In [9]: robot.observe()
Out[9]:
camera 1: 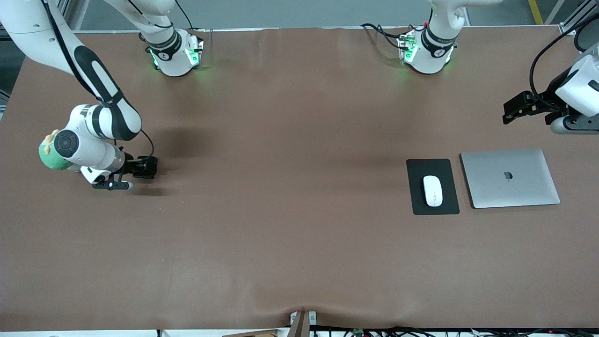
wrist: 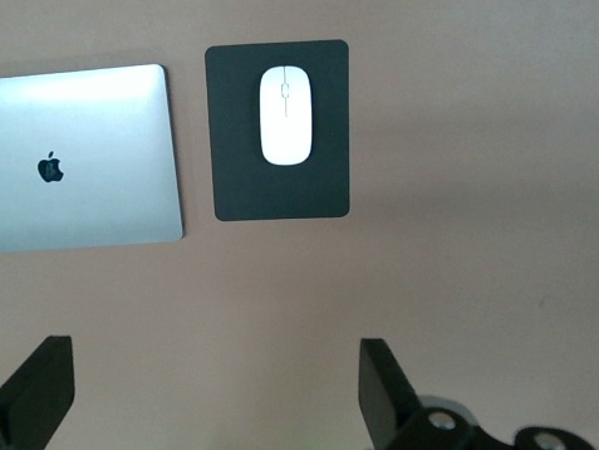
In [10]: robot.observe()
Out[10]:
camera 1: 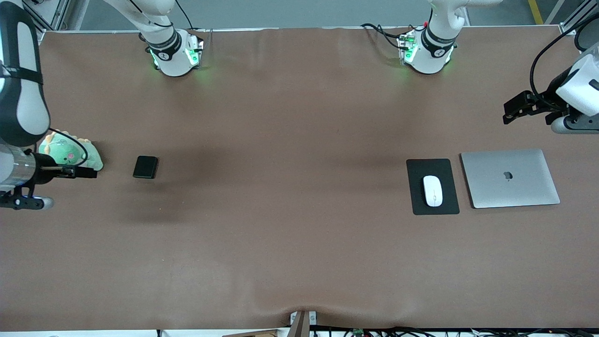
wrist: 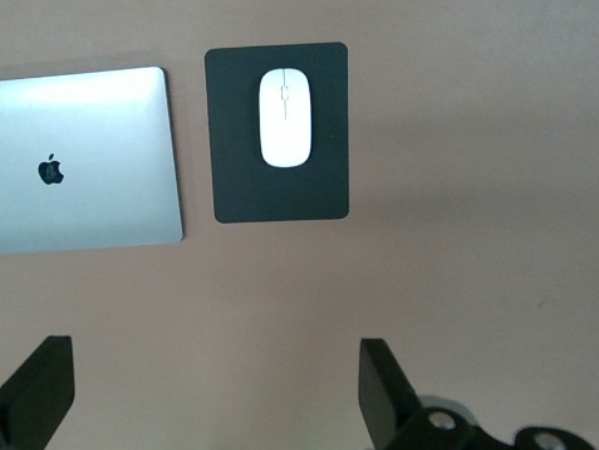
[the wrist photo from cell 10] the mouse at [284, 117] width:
6.0cm
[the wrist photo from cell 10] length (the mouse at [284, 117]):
11.5cm
